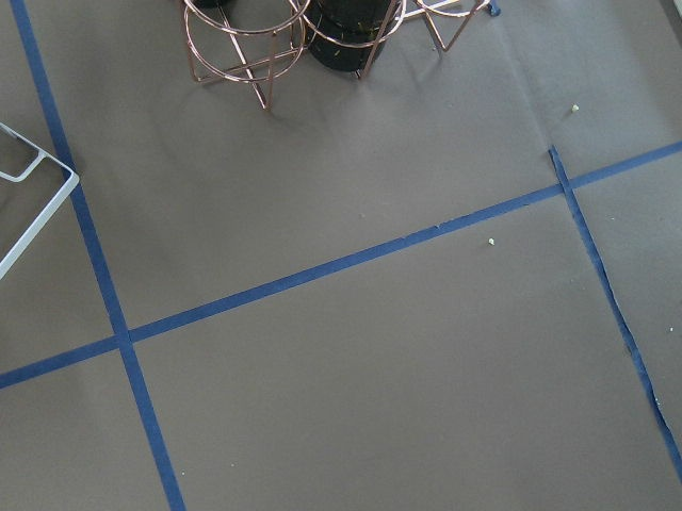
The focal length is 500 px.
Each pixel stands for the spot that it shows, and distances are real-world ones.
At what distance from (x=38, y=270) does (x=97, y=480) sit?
0.514 feet

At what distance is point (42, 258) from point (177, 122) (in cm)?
14.4

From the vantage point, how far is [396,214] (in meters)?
0.42

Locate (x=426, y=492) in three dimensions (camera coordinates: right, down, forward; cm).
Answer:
(6.7, 18.5, 39.1)

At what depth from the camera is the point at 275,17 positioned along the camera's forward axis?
42.9cm

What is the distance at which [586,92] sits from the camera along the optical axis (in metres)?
0.48

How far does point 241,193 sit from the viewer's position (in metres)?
0.40

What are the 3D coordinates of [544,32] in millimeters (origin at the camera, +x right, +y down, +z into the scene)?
(196, -219, 479)

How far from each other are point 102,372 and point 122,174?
0.493 ft

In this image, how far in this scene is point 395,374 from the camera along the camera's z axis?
0.40 meters

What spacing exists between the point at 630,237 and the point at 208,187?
0.38 meters

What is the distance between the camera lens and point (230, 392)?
0.38 m

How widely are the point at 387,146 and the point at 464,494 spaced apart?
29.4 cm

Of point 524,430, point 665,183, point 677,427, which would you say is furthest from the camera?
point 665,183

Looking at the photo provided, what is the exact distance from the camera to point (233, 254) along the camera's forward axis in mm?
391

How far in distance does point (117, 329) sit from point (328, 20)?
28.0 centimetres

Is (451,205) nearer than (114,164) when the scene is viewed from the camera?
No

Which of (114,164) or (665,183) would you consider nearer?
(114,164)

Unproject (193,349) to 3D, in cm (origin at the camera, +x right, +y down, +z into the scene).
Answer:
(-11.2, 6.9, 37.5)

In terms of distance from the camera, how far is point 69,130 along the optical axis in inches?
15.04

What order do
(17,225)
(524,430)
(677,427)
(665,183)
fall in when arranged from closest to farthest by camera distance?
(17,225), (524,430), (677,427), (665,183)

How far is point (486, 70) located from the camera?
0.46 meters
